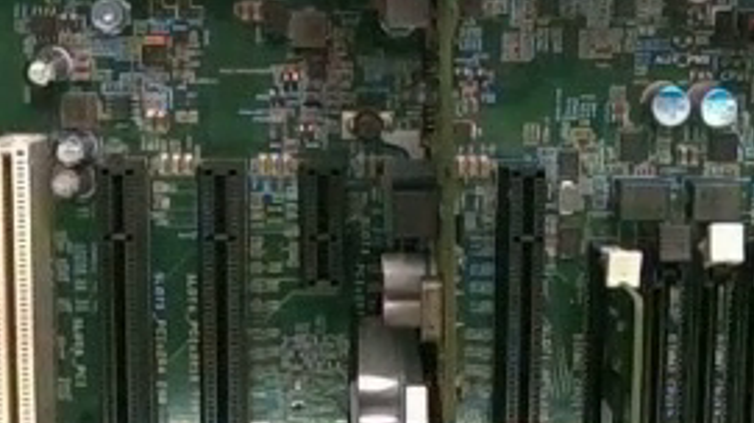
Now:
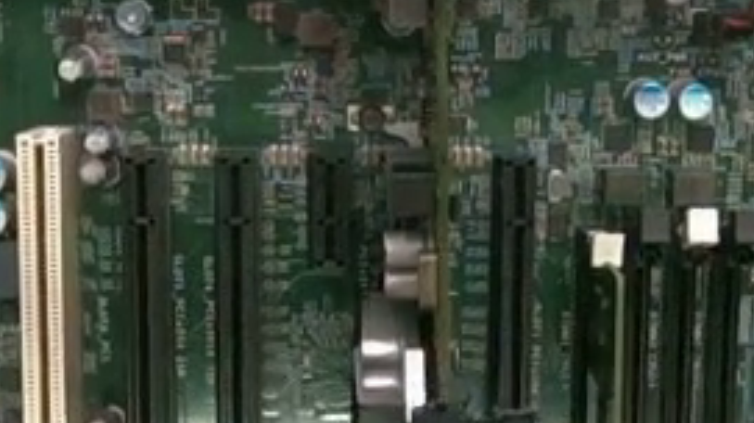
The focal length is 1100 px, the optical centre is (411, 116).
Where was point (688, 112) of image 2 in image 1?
[710, 119]
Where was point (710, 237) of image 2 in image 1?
[735, 255]
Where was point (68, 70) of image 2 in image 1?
[39, 73]
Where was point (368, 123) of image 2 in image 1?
[364, 131]
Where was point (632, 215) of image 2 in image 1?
[650, 231]
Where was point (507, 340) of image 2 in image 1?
[515, 364]
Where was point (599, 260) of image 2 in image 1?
[614, 279]
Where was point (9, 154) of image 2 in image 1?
out of view
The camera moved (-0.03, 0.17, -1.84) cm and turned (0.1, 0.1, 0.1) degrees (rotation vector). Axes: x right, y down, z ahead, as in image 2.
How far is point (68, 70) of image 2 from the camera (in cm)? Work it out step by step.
In image 1: (39, 73)
Lens distortion: small
Corrected for the turn = (39, 73) rotated by (-0.1, -0.1, -0.1) degrees = (37, 76)
Parallax in x = 37 - 68 = -31 px
Pixels from centre = 37 - 411 = -374 px
Depth = (focal length × move right - pixels from centre × move ahead) / parallax = (1100 × (-0.03) - (-374) × (-1.84)) / (-31) = (-33 - 688.16) / (-31) = -721.16 / (-31) = 23.3 cm
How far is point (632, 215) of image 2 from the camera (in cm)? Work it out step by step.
In image 1: (650, 231)
Lens distortion: small
Corrected for the turn = (650, 231) rotated by (-0.1, -0.1, -0.1) degrees = (648, 232)
Parallax in y = 232 - 215 = 17 px
Pixels from centre = 232 - 116 = 116 px
Depth = (focal length × move down - pixels from centre × move ahead) / parallax = (1100 × 0.17 - 116 × (-1.84)) / 17 = (187 - (-213.44)) / 17 = 400.44 / 17 = 23.6 cm
